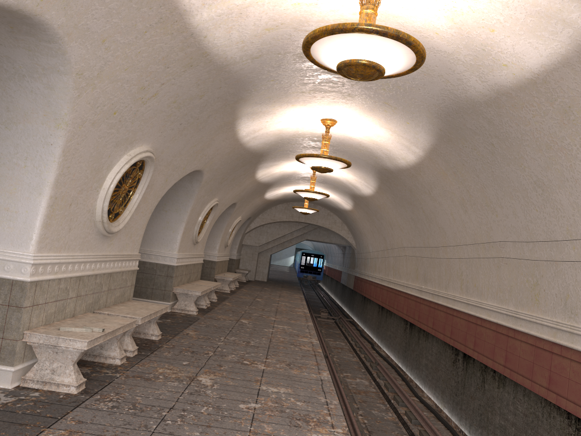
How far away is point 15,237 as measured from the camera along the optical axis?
4.67m

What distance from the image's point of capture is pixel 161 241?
35.0 feet

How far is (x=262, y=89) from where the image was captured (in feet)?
23.1

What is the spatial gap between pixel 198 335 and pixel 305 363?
1.99 metres

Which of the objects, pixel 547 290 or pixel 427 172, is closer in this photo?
pixel 547 290

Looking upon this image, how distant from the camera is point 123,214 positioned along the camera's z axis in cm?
667

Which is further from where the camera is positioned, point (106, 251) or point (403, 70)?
point (106, 251)

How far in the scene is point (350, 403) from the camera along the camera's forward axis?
906cm

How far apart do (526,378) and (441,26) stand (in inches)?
177

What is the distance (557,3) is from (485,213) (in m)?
4.28

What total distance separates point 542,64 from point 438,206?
210 inches

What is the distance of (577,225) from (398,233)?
8.47m

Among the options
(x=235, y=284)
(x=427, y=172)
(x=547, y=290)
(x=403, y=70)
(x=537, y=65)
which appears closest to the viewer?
(x=403, y=70)

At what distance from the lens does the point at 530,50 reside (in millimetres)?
4422

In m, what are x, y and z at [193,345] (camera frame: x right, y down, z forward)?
(-1.45, 1.91, 7.55)

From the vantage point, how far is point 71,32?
11.9 feet

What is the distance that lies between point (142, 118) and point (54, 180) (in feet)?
4.41

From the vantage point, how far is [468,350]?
8.52m

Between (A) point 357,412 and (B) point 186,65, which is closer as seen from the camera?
(B) point 186,65

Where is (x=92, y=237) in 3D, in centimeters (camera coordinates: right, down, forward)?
(-234, 23, 596)

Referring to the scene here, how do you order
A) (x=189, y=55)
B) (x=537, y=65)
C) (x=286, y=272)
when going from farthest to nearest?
(x=286, y=272)
(x=189, y=55)
(x=537, y=65)

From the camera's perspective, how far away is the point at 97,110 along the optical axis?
15.4 feet

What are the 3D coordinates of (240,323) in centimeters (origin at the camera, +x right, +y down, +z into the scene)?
(-103, 217, 1040)
